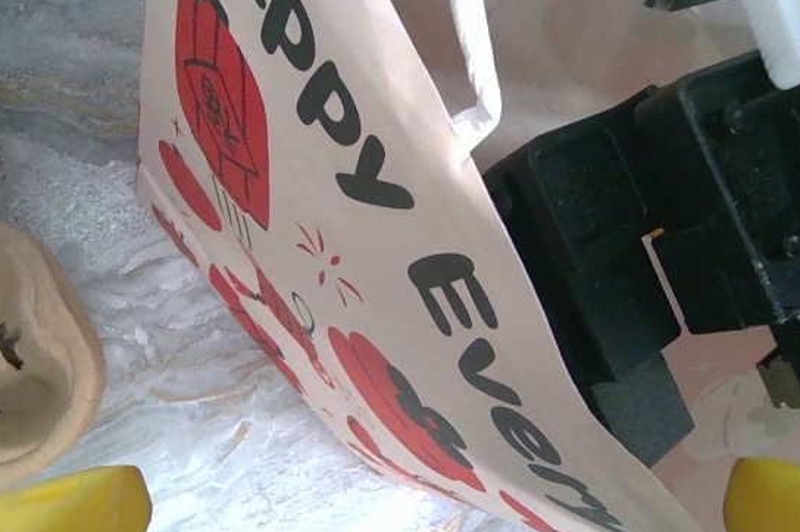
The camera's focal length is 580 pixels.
[request] How far should I advance the hand so its fingertips are level with the bag @ (268, 9)? A rough figure will do. Reply in plain English.
[reply] Looking down the gripper's axis, the fingertips are behind the bag @ (268, 9) by 3 centimetres.
[request] which direction should the robot hand go, and how much, to face the bag @ (268, 9) straight on
A rough figure will do. Reply in plain English.
[reply] For a straight-on approach to the bag @ (268, 9), shift the end effector 3 centimetres to the left and 7 centimetres up.
